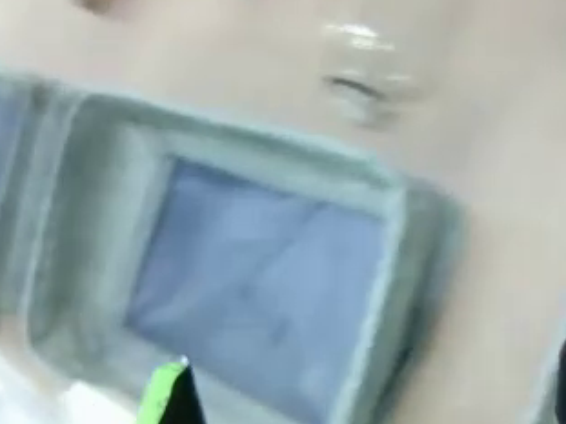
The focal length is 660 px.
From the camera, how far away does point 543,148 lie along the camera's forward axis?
1.201 feet

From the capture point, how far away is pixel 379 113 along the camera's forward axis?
0.441 m

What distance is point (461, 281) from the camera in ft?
1.241

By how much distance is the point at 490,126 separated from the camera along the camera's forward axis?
39.1 cm

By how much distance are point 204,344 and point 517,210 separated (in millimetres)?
247

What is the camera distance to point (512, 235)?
0.365m

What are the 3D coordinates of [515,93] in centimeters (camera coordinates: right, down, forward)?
(14.2, -7.3, 38.5)

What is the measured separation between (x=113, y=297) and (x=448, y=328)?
29.5cm

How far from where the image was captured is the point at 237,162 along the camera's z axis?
1.632 feet

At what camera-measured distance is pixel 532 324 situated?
1.133 ft

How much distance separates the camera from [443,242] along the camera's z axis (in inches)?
15.37

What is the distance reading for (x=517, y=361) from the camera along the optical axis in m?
0.345

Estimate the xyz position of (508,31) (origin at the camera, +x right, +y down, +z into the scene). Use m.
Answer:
(0.142, -0.116, 0.396)

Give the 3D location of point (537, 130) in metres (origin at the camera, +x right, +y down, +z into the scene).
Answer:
(0.150, -0.049, 0.371)

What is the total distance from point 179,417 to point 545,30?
1.136 feet
